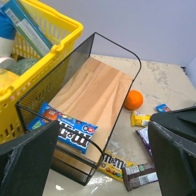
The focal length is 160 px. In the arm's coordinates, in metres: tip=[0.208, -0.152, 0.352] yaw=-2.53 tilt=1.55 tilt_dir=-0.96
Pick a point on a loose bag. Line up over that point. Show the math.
Loose bag: pixel (115, 165)
Spot straight below the gripper: (69, 194)
Gap right in the image ≈ 0.117 m
Gap up in the image ≈ 0.074 m
Image right, in the arm's axes = (cos(yaw), sin(yaw)) = (cos(-2.53), sin(-2.53)) = (-0.819, -0.574)
Image up, in the arm's axes = (-sin(yaw), cos(yaw)) = (0.574, -0.819)
Move = gap right × image right + gap up × image up = 0.117 × (-0.819, -0.574) + 0.074 × (0.574, -0.819) = (-0.053, -0.128) m
Goal = tip + move = (0.208, -0.152) + (-0.053, -0.128) = (0.155, -0.280) m
Distance to move = √((-0.053)² + (-0.128)²) = 0.139 m
Lined up to begin with (within 0.02 m)? 0.139 ≥ 0.02, so no
